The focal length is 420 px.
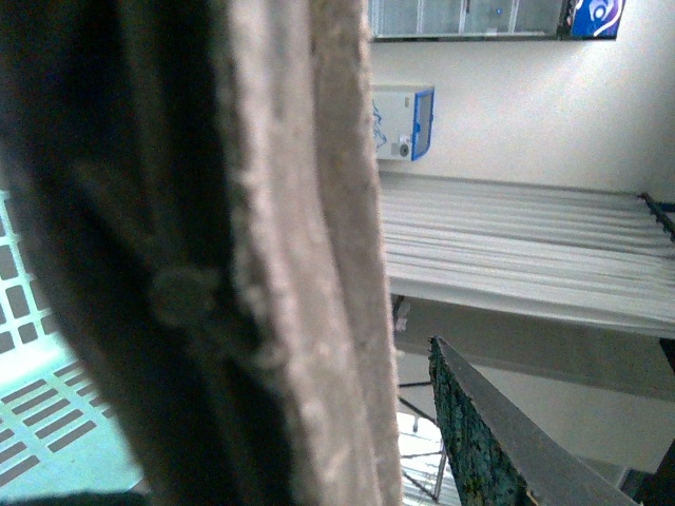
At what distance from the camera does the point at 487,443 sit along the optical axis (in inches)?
2.70

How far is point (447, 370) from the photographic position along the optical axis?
8.5 cm

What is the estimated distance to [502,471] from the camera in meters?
0.064

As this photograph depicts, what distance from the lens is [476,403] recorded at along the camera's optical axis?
75 millimetres

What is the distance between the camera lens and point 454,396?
0.268 feet

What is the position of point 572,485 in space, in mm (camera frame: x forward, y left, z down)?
(59, -33, 32)

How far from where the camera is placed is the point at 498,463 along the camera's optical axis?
0.065 meters

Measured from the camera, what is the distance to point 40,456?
0.776ft

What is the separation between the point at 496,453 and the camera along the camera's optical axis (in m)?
0.066

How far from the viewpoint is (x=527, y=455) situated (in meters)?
0.064
